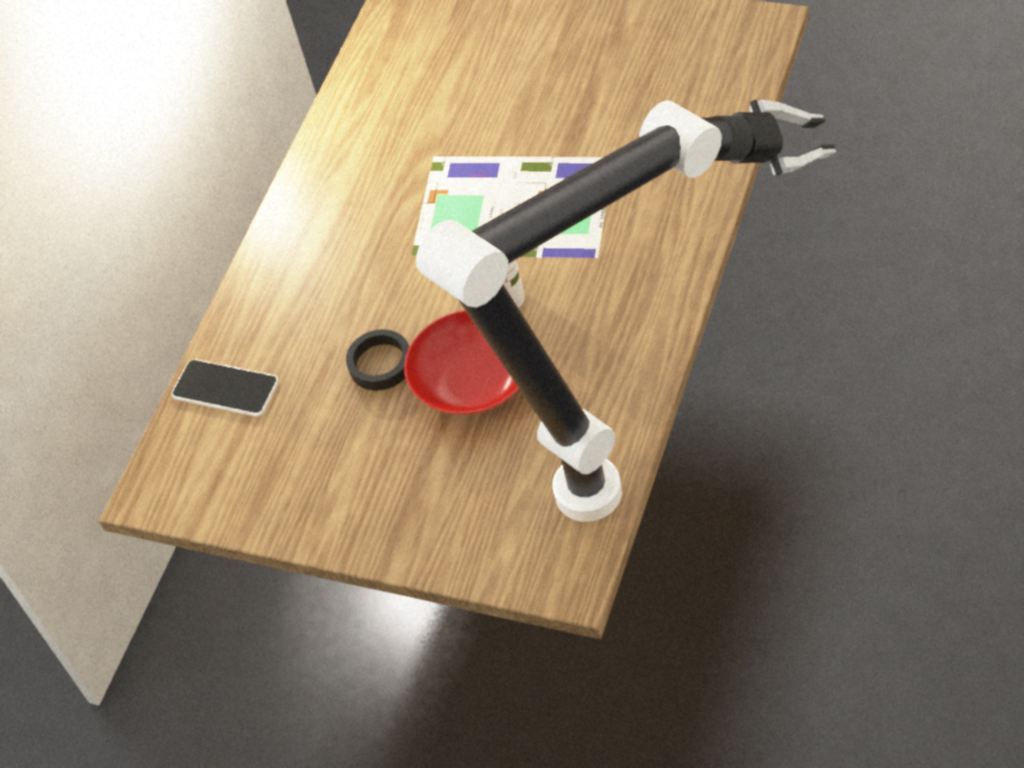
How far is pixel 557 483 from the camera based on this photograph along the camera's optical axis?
2.709 metres

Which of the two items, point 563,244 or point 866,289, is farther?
point 866,289

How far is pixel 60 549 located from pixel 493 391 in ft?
2.812

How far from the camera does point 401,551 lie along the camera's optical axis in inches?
107.21

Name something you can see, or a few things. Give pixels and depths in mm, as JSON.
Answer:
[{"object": "bowl", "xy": [456, 368], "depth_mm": 2897}]

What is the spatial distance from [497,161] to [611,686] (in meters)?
0.918

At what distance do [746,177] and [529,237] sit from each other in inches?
34.56

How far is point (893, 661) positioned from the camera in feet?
10.719

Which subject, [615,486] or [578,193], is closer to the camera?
[578,193]

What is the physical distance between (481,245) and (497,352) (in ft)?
0.687

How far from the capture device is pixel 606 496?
8.806 feet

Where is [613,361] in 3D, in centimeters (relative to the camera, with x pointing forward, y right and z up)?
(286.5, 15.0, 3.3)

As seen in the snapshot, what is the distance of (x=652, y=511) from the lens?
3517 mm

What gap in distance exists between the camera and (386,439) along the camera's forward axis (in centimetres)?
284.3

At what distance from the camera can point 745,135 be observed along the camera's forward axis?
252.3 centimetres

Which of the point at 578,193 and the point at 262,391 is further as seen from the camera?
the point at 262,391

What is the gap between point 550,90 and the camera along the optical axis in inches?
126.76

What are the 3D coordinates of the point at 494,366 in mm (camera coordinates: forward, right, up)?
(2888, -26, 26)
